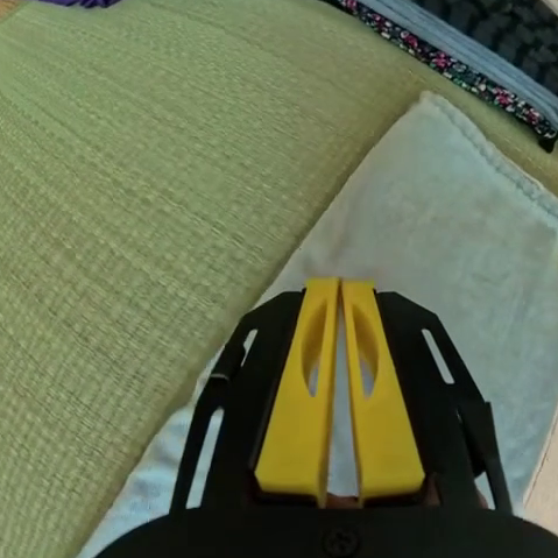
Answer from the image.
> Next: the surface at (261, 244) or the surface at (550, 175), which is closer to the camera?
surface at (261, 244)
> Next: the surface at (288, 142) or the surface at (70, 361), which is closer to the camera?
surface at (70, 361)
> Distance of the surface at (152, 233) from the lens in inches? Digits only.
10.9
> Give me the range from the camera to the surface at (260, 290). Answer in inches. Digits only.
10.7
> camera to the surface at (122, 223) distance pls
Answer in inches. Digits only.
10.9
